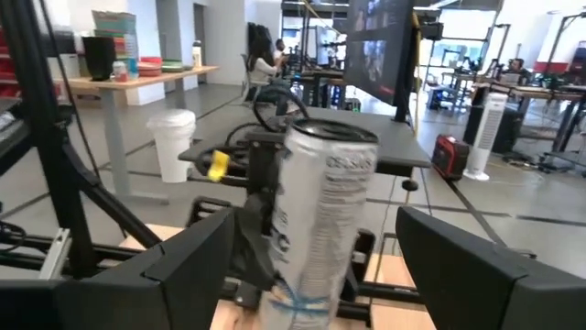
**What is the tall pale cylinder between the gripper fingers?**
A drink can

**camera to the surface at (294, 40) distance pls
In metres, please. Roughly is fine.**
4.7 metres

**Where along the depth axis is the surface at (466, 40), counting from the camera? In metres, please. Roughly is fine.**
4.5 metres

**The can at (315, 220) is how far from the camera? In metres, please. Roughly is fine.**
0.2 metres

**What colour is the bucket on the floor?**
The bucket is white.

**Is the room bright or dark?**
Bright

